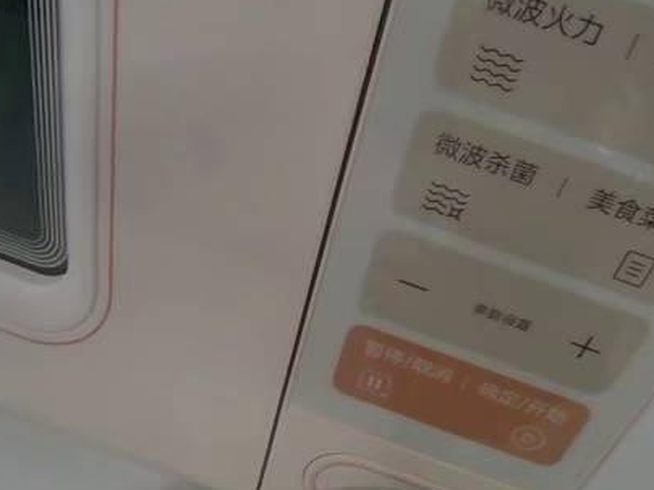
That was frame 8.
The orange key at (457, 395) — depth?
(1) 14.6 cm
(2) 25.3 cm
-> (1)
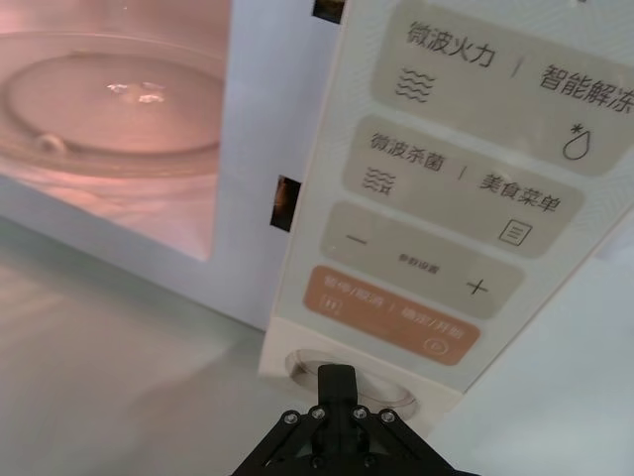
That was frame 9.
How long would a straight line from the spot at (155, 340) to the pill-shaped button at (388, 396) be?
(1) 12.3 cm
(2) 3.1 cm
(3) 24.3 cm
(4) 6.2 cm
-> (1)
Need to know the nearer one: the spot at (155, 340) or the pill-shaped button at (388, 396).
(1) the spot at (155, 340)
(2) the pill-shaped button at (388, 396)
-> (2)
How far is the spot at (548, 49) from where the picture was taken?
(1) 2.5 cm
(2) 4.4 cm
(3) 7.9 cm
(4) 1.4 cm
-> (3)
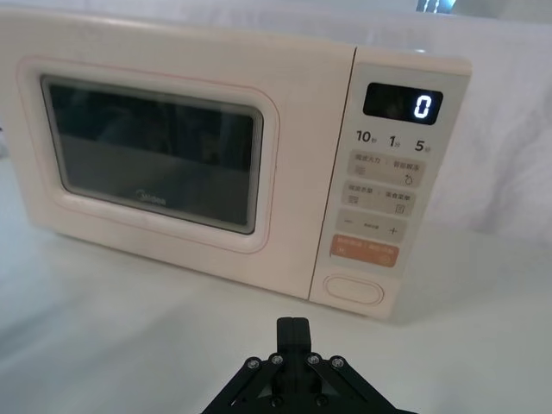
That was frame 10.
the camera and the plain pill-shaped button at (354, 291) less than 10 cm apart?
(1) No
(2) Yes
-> (1)
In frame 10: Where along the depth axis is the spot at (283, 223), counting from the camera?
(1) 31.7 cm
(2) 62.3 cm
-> (1)
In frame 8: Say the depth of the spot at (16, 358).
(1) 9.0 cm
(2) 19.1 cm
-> (2)
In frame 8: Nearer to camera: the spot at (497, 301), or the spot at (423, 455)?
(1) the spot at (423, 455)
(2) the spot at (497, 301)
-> (2)
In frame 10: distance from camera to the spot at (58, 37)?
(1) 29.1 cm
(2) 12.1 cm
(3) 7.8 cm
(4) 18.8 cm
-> (1)
